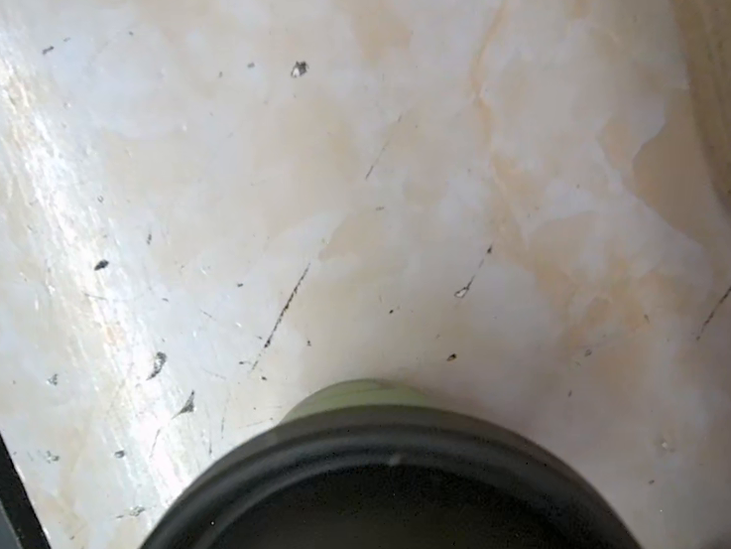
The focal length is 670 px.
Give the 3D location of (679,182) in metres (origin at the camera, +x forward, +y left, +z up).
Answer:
(0.203, -0.095, 0.025)

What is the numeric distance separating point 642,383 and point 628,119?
7.5 centimetres

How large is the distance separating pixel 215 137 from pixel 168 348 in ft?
0.194

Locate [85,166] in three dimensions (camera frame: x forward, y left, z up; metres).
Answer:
(0.197, 0.079, 0.027)

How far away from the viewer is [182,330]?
20.1 centimetres

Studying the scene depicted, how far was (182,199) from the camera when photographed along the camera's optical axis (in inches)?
7.83

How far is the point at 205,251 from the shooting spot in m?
0.200

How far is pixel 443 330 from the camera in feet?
0.668

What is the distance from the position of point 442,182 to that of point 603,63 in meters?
0.056

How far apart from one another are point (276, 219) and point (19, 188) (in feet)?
0.238

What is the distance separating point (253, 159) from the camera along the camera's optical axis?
19.9 cm

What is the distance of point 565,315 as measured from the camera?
20.5cm

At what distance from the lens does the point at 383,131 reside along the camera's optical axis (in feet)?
0.654

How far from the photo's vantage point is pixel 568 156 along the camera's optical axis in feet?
0.661

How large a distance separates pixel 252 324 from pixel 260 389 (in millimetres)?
19

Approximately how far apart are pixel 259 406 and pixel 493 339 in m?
0.075

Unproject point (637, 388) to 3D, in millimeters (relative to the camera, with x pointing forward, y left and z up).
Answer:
(207, -87, -34)

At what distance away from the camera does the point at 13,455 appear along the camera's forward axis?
202 mm
